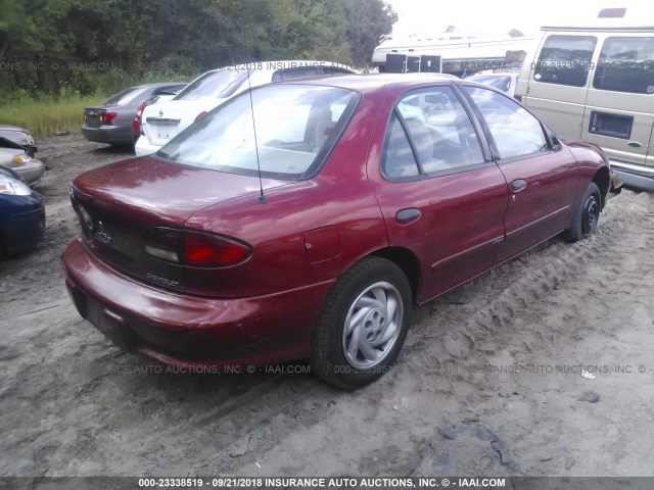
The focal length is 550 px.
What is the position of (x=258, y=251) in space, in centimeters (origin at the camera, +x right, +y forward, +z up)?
(-30, 242, -3)

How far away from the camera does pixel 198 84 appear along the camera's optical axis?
827 centimetres

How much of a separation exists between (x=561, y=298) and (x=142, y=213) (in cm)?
316

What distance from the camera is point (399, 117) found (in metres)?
3.24

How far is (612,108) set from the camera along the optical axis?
6.84 m

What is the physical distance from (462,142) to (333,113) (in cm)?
98

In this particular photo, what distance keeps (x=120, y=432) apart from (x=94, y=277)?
79 cm

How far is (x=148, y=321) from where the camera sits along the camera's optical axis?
97.0 inches

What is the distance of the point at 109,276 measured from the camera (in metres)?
2.80

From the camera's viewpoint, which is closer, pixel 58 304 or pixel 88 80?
pixel 58 304

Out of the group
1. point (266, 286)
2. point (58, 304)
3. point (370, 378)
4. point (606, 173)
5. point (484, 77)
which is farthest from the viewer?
point (484, 77)

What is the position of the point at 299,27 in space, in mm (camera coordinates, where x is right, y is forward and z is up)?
(-1440, 29438, 11602)

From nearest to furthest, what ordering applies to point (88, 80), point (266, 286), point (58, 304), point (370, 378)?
point (266, 286)
point (370, 378)
point (58, 304)
point (88, 80)

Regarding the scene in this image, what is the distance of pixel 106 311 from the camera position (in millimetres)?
2689

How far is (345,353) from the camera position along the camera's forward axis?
2902 mm

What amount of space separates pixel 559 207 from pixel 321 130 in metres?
2.50

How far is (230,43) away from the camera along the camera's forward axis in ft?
77.4

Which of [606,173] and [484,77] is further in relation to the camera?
[484,77]

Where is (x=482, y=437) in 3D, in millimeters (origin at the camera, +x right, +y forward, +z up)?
(765, 2719, -946)

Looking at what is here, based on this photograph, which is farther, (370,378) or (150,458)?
(370,378)

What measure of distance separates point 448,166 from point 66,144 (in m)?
11.3

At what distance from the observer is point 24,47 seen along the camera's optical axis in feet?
61.3

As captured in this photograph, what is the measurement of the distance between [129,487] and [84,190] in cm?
151
